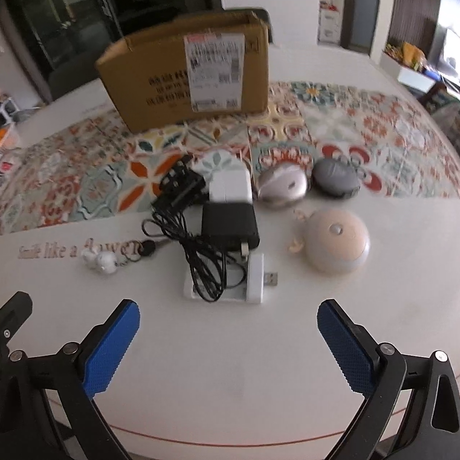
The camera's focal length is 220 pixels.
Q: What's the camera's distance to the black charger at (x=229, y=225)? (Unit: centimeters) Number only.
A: 21.3
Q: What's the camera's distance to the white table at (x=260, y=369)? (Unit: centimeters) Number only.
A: 18.3
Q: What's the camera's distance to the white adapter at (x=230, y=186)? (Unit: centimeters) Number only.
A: 23.0
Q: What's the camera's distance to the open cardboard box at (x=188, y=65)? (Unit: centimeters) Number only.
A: 22.8
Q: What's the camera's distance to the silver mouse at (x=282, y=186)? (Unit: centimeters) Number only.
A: 22.4
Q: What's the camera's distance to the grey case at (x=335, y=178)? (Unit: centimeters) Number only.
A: 22.4
